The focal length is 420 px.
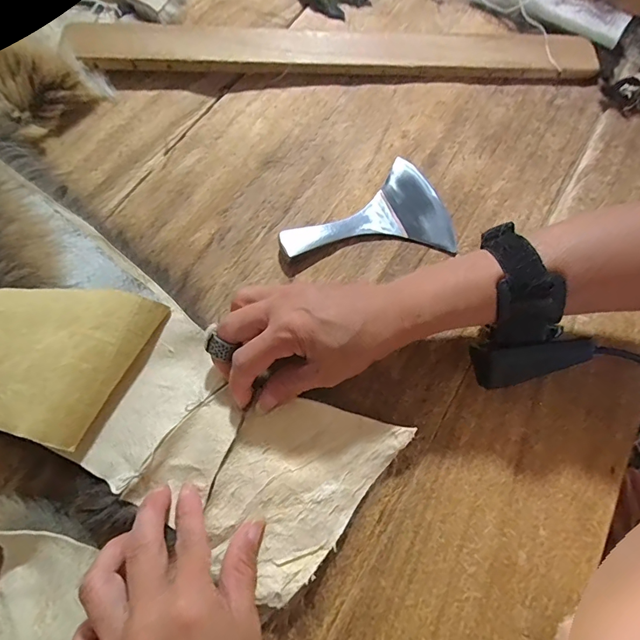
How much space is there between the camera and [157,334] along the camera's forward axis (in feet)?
0.976

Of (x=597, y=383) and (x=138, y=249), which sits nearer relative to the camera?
(x=597, y=383)

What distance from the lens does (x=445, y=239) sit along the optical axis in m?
0.336

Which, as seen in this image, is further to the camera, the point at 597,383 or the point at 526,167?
the point at 526,167

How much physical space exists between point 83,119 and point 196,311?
0.227m

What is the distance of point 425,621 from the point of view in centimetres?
24.8

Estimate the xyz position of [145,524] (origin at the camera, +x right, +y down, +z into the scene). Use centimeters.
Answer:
(-9.6, 11.3, 23.1)

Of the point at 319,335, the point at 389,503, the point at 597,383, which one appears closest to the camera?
the point at 319,335

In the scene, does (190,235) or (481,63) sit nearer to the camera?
(190,235)

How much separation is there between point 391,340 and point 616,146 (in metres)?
0.304

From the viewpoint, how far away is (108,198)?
356mm

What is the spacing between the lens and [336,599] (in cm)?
25.3

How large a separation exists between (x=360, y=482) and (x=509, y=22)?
0.463m

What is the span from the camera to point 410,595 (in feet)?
0.831

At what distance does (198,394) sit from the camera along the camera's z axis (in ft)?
0.932

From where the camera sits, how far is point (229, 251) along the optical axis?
33.5 cm

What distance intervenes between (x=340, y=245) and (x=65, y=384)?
21.3cm

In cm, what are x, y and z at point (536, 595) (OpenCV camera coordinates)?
(13.1, 16.7, 25.3)

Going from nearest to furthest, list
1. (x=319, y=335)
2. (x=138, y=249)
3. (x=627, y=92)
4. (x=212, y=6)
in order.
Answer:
(x=319, y=335) → (x=138, y=249) → (x=627, y=92) → (x=212, y=6)

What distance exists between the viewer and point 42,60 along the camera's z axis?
34.5 cm

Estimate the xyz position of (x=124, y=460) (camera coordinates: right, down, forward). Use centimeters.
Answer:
(-12.4, 8.9, 26.6)

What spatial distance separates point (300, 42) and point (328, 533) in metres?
0.416

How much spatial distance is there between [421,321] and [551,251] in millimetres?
84
